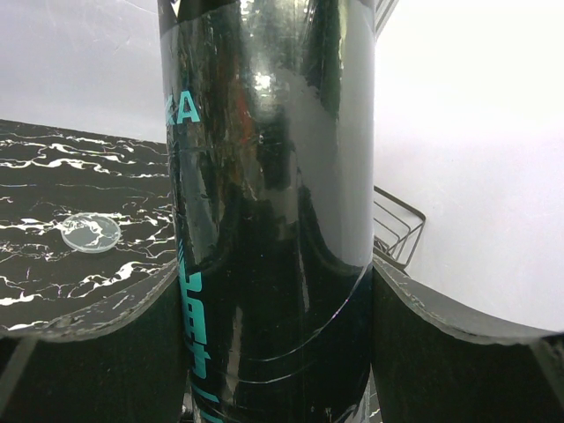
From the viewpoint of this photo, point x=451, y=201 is 62.9 centimeters away.
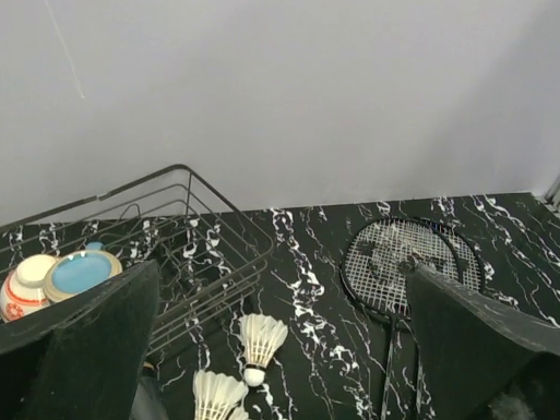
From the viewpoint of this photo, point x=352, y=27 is 61.9 centimeters away.
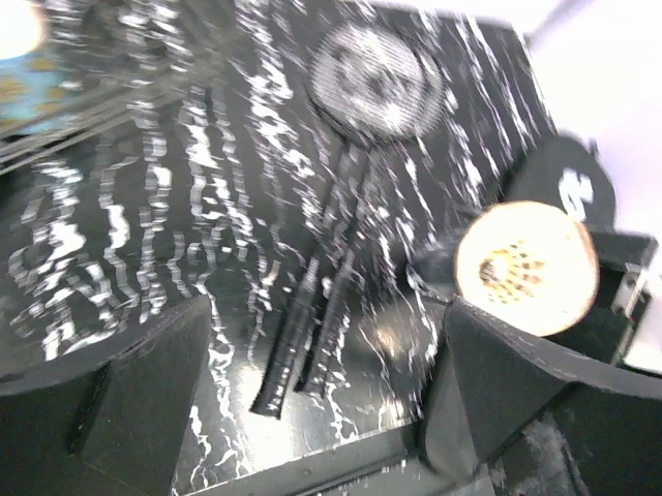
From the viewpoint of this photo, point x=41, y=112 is 41.8 centimeters away.
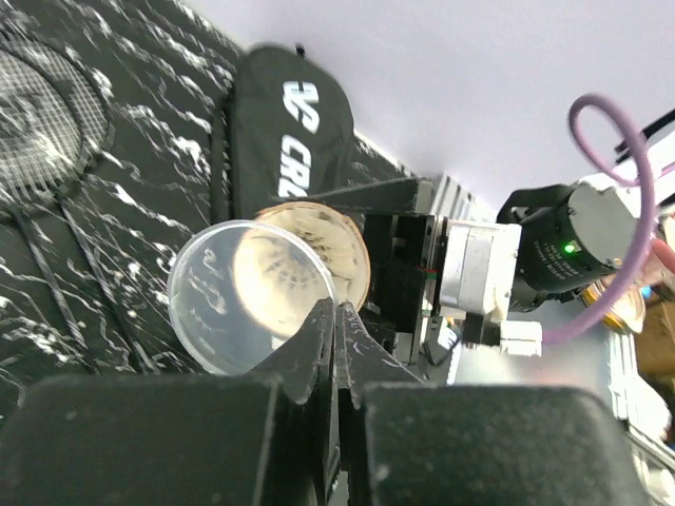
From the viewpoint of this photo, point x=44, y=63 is 53.1 centimeters away.
